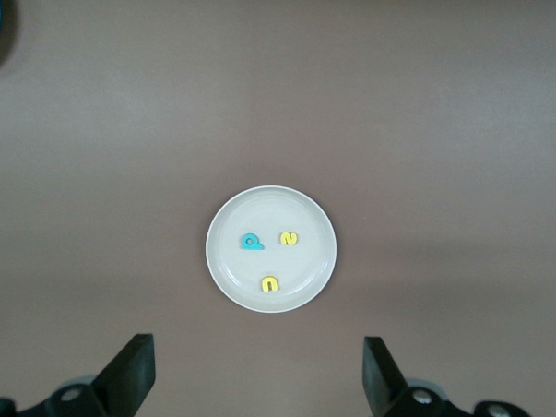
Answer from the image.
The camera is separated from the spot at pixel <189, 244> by 57 centimeters.
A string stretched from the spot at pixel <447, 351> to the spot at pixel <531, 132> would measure 37 centimeters.
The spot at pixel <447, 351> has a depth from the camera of 58 centimeters.
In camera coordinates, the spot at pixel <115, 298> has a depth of 58 centimeters.
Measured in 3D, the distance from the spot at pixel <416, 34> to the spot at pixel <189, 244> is 47 centimeters.
